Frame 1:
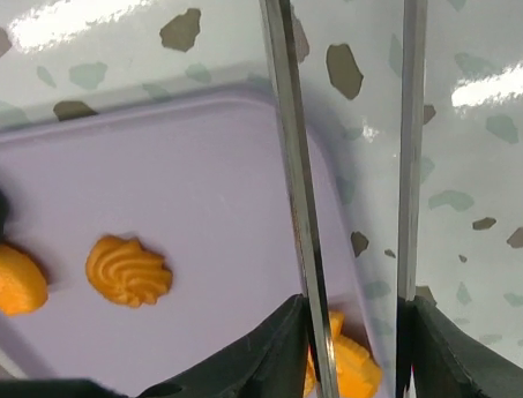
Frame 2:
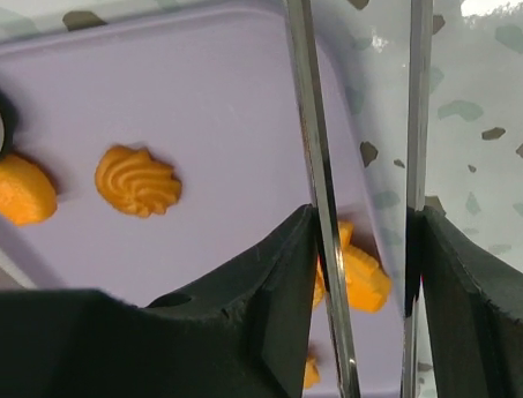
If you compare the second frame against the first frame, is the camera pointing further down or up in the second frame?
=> down
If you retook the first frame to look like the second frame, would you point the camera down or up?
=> down
